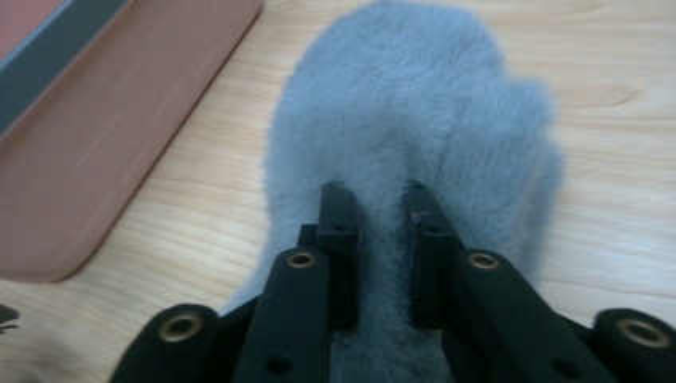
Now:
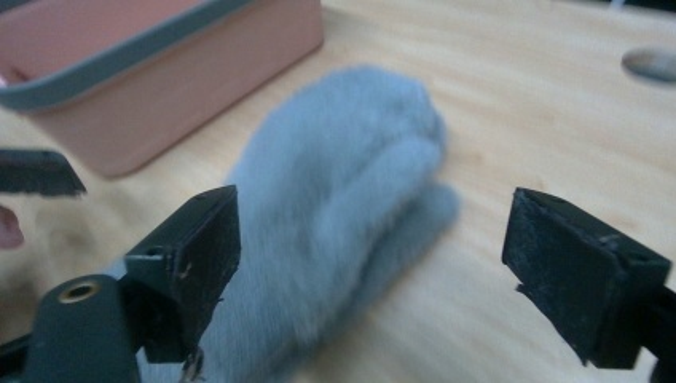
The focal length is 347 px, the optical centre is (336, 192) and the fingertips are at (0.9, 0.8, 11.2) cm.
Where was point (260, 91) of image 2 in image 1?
[210, 90]
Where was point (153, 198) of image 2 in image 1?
[137, 284]
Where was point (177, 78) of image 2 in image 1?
[97, 112]
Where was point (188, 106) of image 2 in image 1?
[128, 144]
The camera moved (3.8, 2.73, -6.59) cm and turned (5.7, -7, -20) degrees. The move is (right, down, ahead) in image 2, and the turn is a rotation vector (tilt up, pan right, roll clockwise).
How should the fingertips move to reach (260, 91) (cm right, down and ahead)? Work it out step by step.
In image 1: (210, 90)
Lens distortion: small
Without the rotation = (210, 90) rotated by (-5.7, 7, 20) degrees = (292, 101)
Shift in x = 292 - 260 = 32 px
Pixels from centre = 292 - 336 = -44 px
Depth = (focal length * move right - pixels from centre * move ahead) / shift = (347 * 3.8 - (-44) * (-6.59)) / 32 = (1318.6 - 289.96) / 32 = 1028.64 / 32 = 32.1 cm
Right of the camera = (x - centre x) * depth / focal length = (260 - 336) * 32.1 / 347 = -7.0 cm
Down from the camera = (y - centre y) * depth / focal length = (91 - 192) * 32.1 / 347 = -9.3 cm
Offset = (right, down, depth) - fingertips = (-7.0, -9.3, 32.1) - (0.9, 0.8, 11.2) = (-7.9, -10.1, 20.9) cm
Between the fingers? no
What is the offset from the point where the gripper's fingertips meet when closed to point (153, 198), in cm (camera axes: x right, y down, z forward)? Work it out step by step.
In image 1: (137, 284)
Lens distortion: small
Without the rotation = (137, 284) rotated by (-5.7, 7, 20) degrees = (162, 250)
Shift in y = 250 - 198 = 52 px
Pixels from centre = 250 - 192 = 58 px
Depth = (focal length * move down - pixels from centre * move ahead) / shift = (347 * 2.73 - 58 * (-6.59)) / 52 = (947.31 - (-382.22)) / 52 = 1329.53 / 52 = 25.6 cm
Right of the camera = (x - centre x) * depth / focal length = (153 - 336) * 25.6 / 347 = -13.5 cm
Down from the camera = (y - centre y) * depth / focal length = (198 - 192) * 25.6 / 347 = 0.4 cm
Offset = (right, down, depth) - fingertips = (-13.5, 0.4, 25.6) - (0.9, 0.8, 11.2) = (-14.4, -0.4, 14.4) cm
Between the fingers? no
